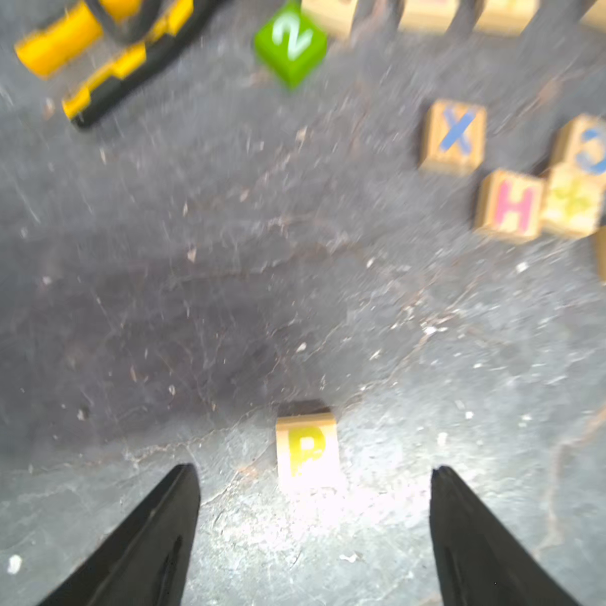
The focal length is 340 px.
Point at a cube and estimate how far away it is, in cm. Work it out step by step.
Location: (452, 150)
Edges: (423, 134), (485, 140)
Size in the image = √((485 − 423)² + (140 − 134)²) = 62 px
Physical size ≈ 3.4 cm
Distance = focal length × physical size ÷ size in the image = 340 × 3.4 ÷ 62 = 18.6 cm
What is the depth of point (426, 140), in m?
0.187
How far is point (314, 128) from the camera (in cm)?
19.4
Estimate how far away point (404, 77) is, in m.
0.200
